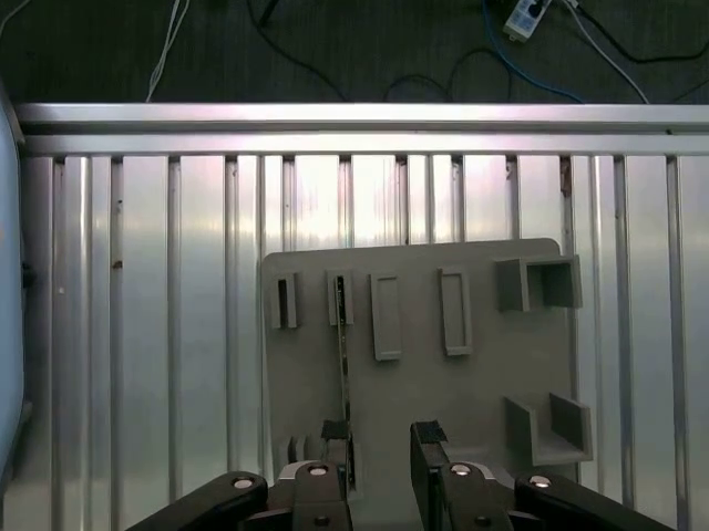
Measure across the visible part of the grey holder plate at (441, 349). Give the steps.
Real size ≈ 20.6 cm
Opposite edges: (270, 394), (569, 376)
Size in the image = sqrt((569 - 270)^2 + (394 - 376)^2) = 300 px
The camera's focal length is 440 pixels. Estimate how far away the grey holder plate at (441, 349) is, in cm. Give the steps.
Depth = focal length * real size / size in the image = 440 * 20.6 / 300 = 30.2 cm
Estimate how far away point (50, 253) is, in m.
0.30
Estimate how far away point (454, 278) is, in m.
0.29
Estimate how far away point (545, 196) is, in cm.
31.4
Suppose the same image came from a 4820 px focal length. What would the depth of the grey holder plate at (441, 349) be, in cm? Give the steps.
Depth = focal length * real size / size in the image = 4820 * 20.6 / 300 = 331.0 cm
